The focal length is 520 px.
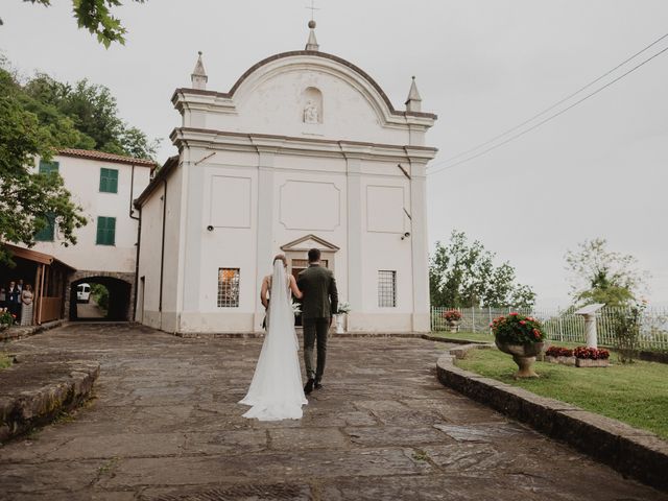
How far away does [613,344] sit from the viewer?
14.0m

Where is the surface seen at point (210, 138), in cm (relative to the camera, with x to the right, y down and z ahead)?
(-434, -393, 1822)

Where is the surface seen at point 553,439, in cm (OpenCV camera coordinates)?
(182, 157, 430)

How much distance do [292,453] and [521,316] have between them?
4565 millimetres

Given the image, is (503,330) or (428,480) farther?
(503,330)

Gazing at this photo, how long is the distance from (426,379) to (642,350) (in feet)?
26.6

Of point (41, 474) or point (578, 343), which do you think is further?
point (578, 343)

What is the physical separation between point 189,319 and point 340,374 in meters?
10.5

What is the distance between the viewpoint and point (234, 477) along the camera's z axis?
3.25 m

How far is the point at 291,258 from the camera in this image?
1873 cm

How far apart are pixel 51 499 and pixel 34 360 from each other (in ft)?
13.8

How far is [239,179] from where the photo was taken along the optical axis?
61.0 ft

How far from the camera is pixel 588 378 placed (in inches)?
286

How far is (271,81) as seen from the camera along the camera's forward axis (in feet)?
63.9

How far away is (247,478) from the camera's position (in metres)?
3.23

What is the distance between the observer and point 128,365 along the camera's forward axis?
8.73 m

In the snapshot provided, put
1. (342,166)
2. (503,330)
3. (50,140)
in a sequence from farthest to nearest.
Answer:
(342,166), (50,140), (503,330)

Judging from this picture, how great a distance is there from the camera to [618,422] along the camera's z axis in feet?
13.1

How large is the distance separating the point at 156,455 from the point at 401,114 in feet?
60.9

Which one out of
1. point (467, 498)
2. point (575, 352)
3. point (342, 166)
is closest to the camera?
point (467, 498)

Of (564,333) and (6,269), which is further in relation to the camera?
(6,269)

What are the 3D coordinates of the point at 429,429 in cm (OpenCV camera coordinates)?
(85, 159, 461)

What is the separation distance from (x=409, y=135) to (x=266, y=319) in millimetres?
15710
